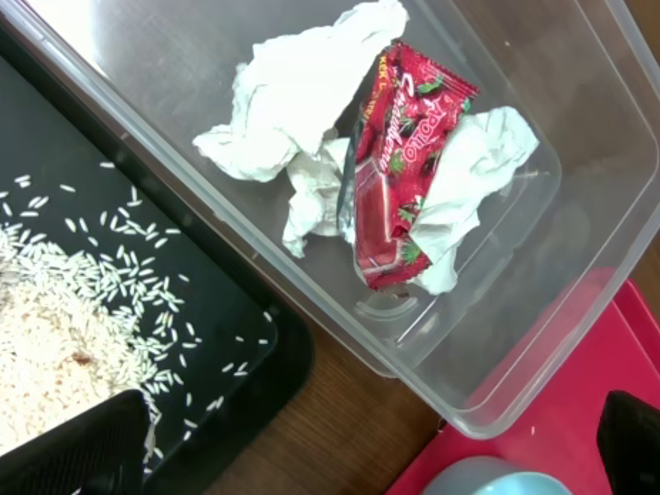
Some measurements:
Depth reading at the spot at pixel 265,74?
Approx. 22.0 centimeters.
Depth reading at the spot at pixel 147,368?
Approx. 24.3 centimeters.
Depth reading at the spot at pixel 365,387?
Approx. 28.3 centimeters.
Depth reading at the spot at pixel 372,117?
Approx. 22.5 centimeters.
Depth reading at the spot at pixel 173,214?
Approx. 24.1 centimeters.
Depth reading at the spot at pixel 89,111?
Approx. 22.6 centimeters.
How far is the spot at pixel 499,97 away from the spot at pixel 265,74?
Approx. 15.9 centimeters.
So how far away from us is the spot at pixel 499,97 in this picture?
Approx. 29.2 centimeters.
